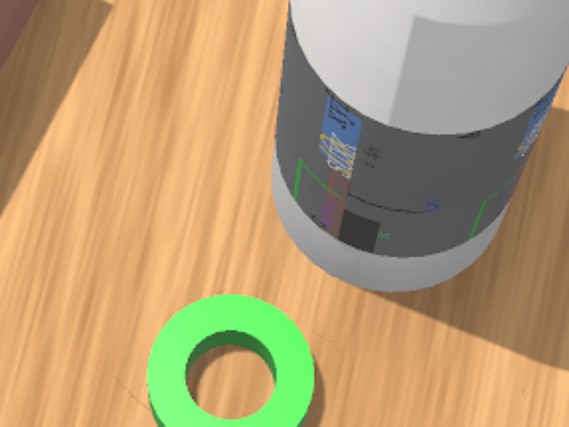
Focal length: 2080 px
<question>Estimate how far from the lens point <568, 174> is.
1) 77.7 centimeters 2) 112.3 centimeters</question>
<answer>1)</answer>
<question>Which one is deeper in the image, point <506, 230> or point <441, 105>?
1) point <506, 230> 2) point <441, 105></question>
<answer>1)</answer>
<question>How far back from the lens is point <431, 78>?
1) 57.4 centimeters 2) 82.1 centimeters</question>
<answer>1)</answer>
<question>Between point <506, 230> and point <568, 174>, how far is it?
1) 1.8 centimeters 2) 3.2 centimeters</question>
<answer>2)</answer>
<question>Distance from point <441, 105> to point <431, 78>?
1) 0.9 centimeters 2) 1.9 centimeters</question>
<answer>2)</answer>
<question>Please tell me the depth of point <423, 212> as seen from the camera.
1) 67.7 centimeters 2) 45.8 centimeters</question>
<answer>1)</answer>
